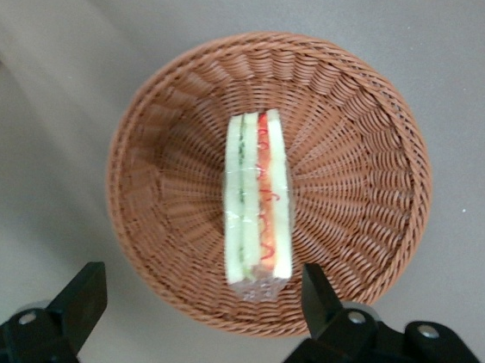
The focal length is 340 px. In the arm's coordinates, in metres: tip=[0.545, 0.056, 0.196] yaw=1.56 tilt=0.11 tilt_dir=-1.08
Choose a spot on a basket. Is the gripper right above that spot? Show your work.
Basket: pixel (358, 160)
Spot straight below the gripper: (227, 199)
Error right in the image ≈ 0.121 m
Error up in the image ≈ 0.015 m
Image right, in the arm's axes = (cos(yaw), sin(yaw)) = (cos(1.56), sin(1.56)) = (0.011, 1.000)
Image up, in the arm's axes = (-sin(yaw), cos(yaw)) = (-1.000, 0.011)
Move = error right · image right + error up · image up = 0.121 · (0.011, 1.000) + 0.015 · (-1.000, 0.011) = (-0.014, 0.121) m
New position = tip + move = (0.545, 0.056) + (-0.014, 0.121) = (0.531, 0.177) m
Length of the move = √((-0.014)² + 0.121²) = 0.122 m
Lined up (within 0.02 m)? 0.122 ≥ 0.02, so no
